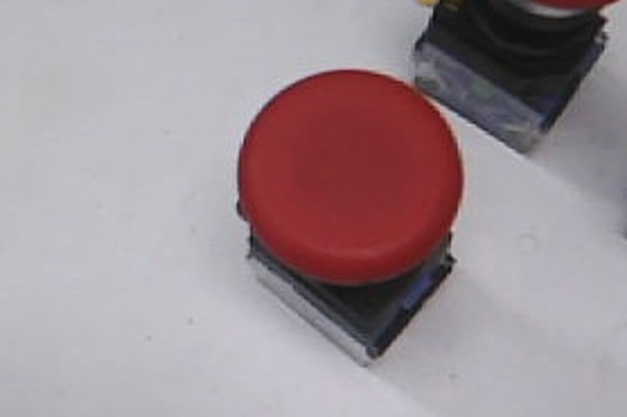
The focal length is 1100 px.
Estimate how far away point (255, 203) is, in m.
0.184
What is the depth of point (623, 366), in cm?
25.6
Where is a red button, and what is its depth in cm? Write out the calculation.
Position in the image: (350, 170)
Edge pixels: (240, 176), (461, 176)
Span in pixels = 461 − 240 = 221 px
Physical span ≈ 3.7 cm
Depth = focal length × physical span / span in pixels = 1100 × 3.7 / 221 = 18.4 cm
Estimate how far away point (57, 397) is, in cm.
24.6
